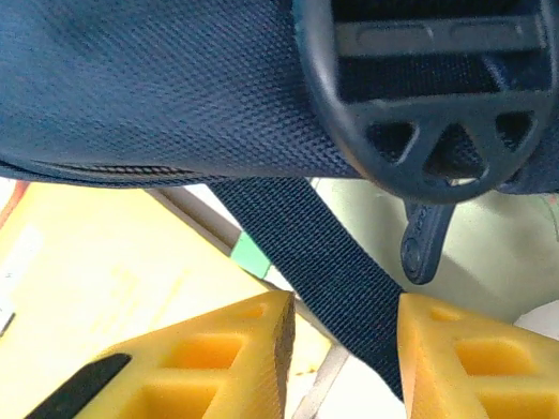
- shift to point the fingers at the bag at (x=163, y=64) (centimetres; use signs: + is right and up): [-2, 6]
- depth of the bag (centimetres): 5
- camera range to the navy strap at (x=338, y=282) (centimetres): 10
